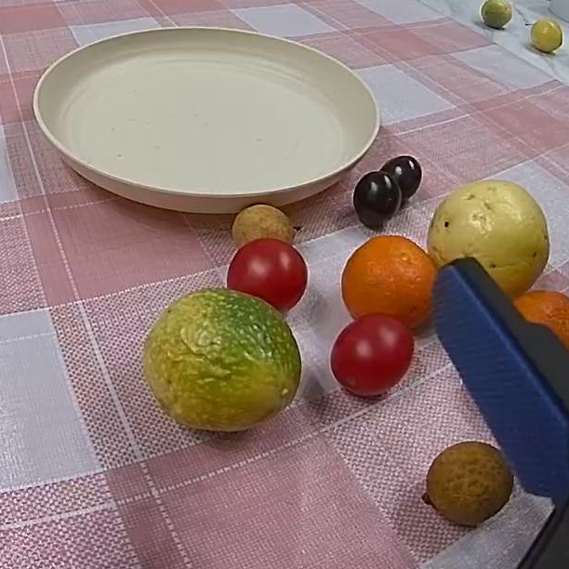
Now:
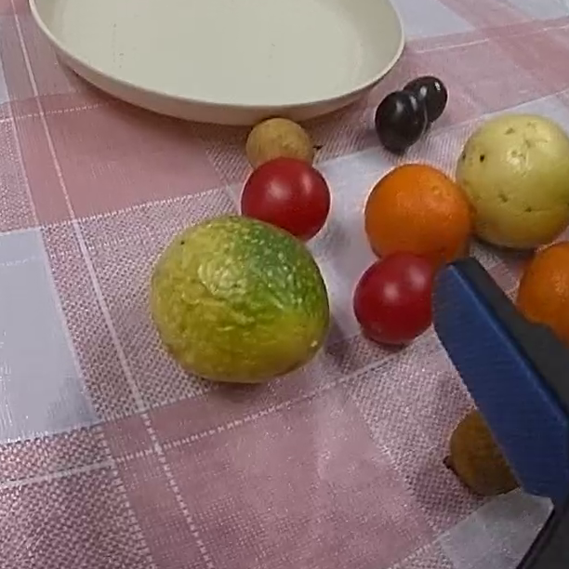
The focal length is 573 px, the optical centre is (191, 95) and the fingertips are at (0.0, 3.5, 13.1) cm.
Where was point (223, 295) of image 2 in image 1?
[202, 352]
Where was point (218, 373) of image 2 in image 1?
[203, 421]
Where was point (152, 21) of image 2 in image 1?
[147, 124]
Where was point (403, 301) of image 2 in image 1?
[376, 357]
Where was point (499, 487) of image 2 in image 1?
[479, 518]
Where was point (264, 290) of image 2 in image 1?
[237, 346]
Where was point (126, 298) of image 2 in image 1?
[126, 366]
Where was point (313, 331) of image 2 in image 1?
[284, 381]
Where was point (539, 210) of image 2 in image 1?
[503, 266]
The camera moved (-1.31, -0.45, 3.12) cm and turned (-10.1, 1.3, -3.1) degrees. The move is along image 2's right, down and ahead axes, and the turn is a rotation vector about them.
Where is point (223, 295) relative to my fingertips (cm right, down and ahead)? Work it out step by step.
Same point in image 1: (202, 352)
Lens distortion: too large to triangulate
Depth ≈ 15.6 cm
Right of the camera ≈ 0.9 cm
Down from the camera ≈ 5.7 cm
Offset = (right, down, depth) - fingertips = (0.9, 5.7, 15.6) - (0.0, 3.5, 13.1) = (0.9, 2.2, 2.5) cm
Between the fingers? no
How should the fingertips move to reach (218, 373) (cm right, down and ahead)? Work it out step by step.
Same point in image 1: (203, 421)
Lens distortion: too large to triangulate
Depth ≈ 15.8 cm
Right of the camera ≈ 0.8 cm
Down from the camera ≈ 8.4 cm
Offset = (right, down, depth) - fingertips = (0.8, 8.4, 15.8) - (0.0, 3.5, 13.1) = (0.8, 4.9, 2.7) cm
Between the fingers? no
